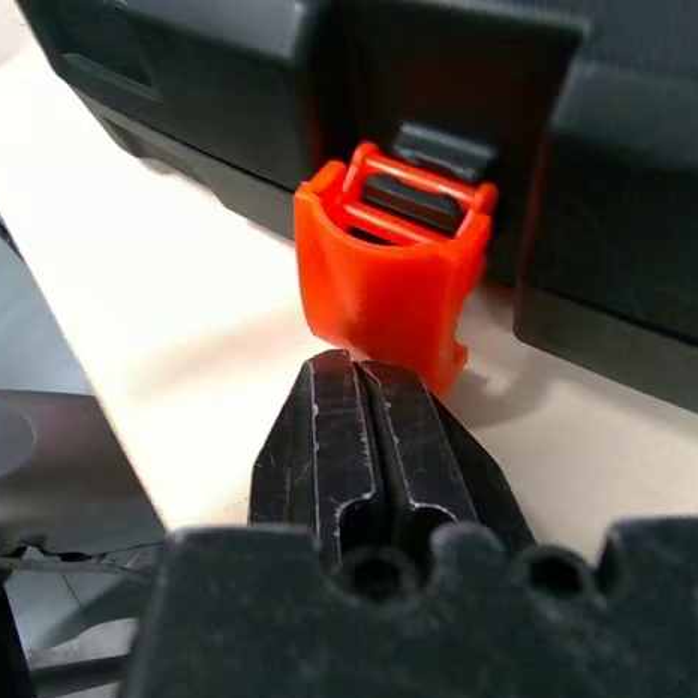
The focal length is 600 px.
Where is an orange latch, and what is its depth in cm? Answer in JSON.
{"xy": [384, 295], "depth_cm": 9.5}
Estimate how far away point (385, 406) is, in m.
0.092
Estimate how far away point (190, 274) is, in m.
0.144
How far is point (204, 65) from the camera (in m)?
0.095
